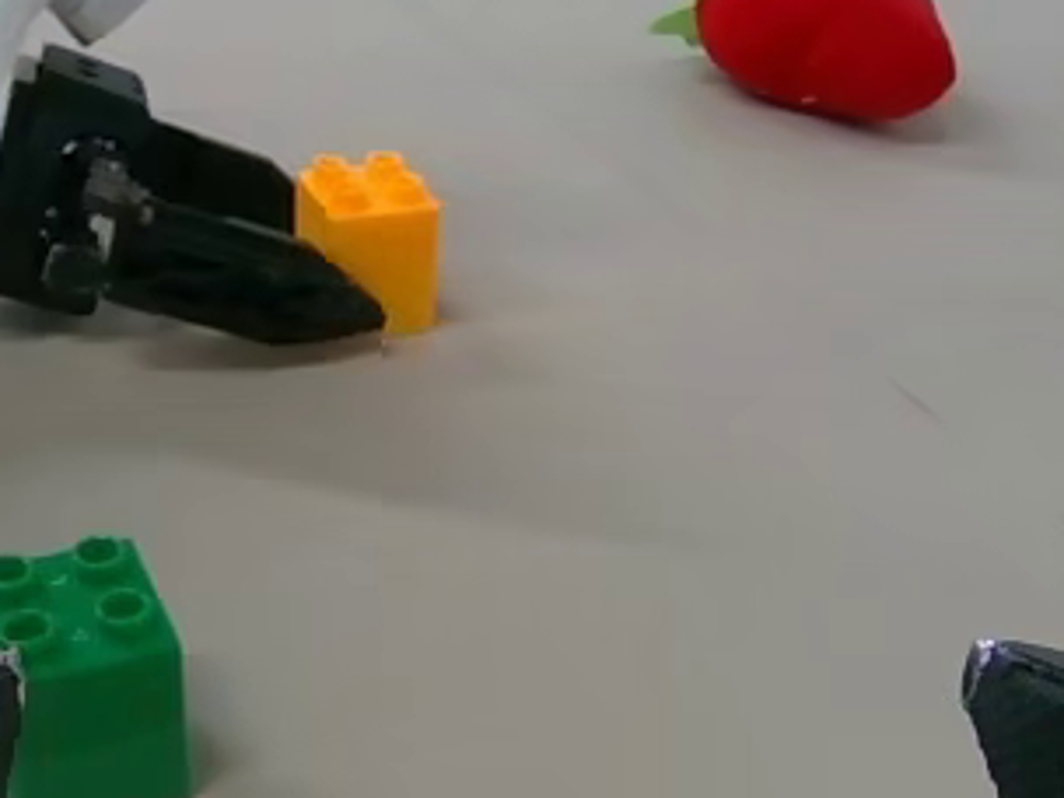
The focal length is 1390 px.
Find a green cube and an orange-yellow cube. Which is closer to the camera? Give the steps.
Green cube: pixel (82, 614), depth ≈ 22.6 cm
Orange-yellow cube: pixel (369, 211), depth ≈ 35.6 cm
Depths: 22.6 < 35.6
Answer: green cube
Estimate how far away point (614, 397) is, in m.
0.347
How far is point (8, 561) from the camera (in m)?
0.232
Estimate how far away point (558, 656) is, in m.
0.265
